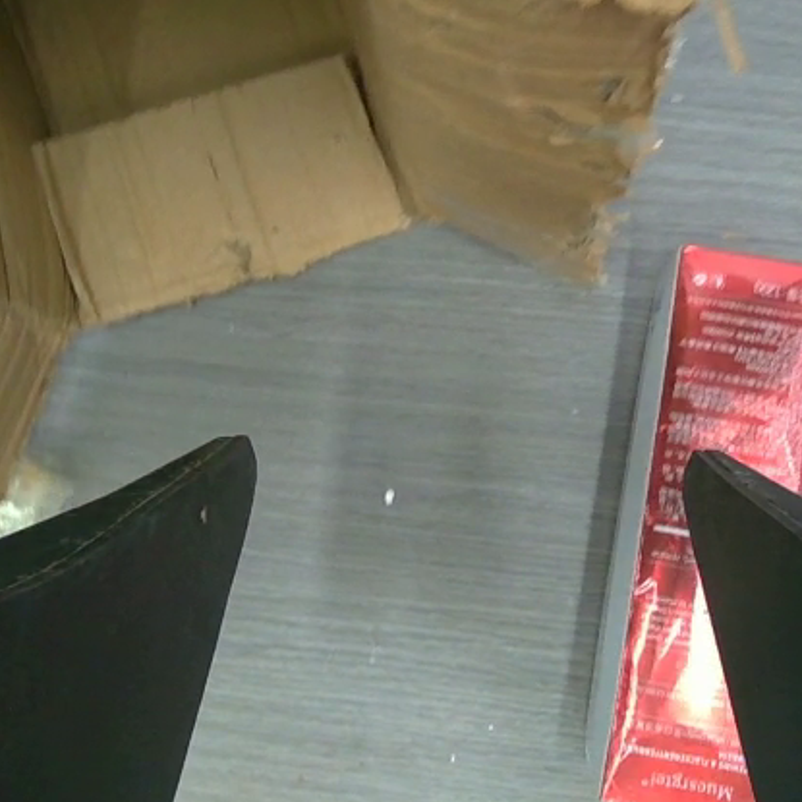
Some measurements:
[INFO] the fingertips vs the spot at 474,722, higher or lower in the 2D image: Higher.
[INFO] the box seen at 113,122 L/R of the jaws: Left.
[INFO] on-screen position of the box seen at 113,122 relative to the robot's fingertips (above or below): Above.
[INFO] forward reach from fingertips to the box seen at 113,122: 20.9cm.
